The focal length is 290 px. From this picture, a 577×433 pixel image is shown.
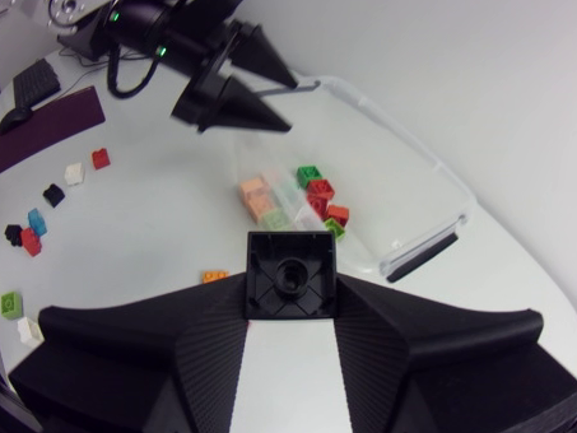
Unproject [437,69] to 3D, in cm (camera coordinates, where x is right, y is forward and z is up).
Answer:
(31.3, 49.4, 30.7)

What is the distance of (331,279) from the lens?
0.315 feet

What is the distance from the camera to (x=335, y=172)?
44.3cm

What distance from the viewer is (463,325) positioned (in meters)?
0.043

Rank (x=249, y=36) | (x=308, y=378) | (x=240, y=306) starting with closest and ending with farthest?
1. (x=240, y=306)
2. (x=249, y=36)
3. (x=308, y=378)

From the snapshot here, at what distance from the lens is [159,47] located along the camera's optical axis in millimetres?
200

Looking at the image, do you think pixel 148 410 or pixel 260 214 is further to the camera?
pixel 260 214

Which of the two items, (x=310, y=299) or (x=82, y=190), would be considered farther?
(x=82, y=190)

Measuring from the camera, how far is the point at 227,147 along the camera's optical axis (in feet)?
1.724

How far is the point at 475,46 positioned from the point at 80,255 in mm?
769

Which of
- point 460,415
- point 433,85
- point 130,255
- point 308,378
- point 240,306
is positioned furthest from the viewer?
point 433,85

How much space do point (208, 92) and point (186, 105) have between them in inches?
0.73

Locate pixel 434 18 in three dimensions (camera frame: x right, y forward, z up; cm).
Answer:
(29.9, 43.5, 40.3)

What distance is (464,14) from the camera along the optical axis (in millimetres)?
383

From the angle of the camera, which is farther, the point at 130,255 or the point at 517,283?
the point at 517,283

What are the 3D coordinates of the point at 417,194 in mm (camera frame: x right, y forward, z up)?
(154, 324, 26)

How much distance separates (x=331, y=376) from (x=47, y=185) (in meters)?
0.564

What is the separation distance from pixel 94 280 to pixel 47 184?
0.256m

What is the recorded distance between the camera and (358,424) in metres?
0.065

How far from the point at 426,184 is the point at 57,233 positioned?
52.9 cm

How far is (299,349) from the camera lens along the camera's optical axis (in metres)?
0.314

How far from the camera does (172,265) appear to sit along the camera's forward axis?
14.15 inches

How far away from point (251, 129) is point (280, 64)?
0.096m
